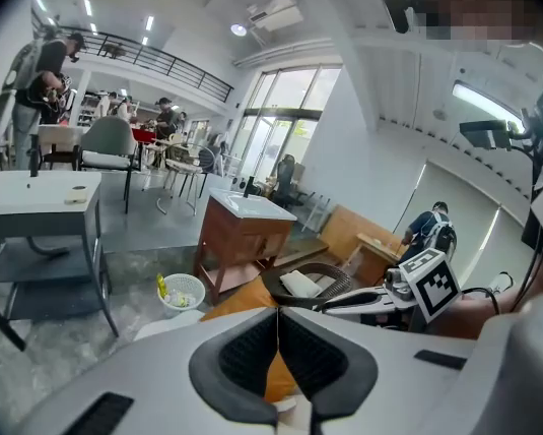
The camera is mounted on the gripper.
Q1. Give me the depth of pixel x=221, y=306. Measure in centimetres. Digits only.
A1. 67.6

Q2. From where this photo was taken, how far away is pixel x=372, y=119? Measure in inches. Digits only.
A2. 90.6

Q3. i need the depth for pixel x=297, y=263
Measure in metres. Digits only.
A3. 1.961

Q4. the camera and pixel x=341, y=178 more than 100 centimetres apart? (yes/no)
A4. yes

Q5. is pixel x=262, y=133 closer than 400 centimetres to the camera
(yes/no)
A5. no

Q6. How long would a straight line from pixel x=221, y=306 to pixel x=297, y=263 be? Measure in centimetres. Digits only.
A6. 143.2

